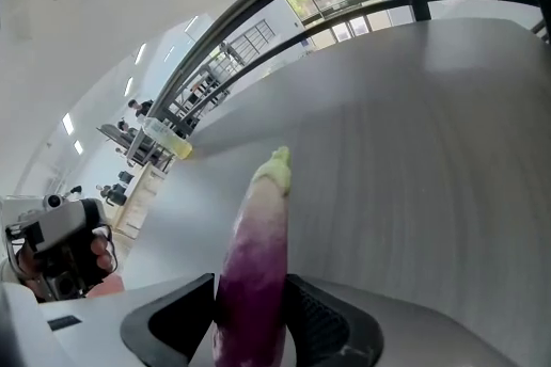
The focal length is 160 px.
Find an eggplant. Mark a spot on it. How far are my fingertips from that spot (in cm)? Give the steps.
Where the fingertips would meet: at (242, 271), depth ≈ 10.7 cm
Eggplant: at (248, 333), depth ≈ 7.5 cm
Ahead = object depth - fingertip depth = 7.5 - 10.7 = -3.2 cm
Right of the fingertips ≈ 0.5 cm
Down from the fingertips ≈ 2.5 cm
Total distance = √(ahead² + right² + down²) = √((-3.2)² + 0.5² + 2.5²) = 4.1 cm
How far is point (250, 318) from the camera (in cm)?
7.7
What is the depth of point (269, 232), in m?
0.095
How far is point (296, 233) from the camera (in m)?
0.160
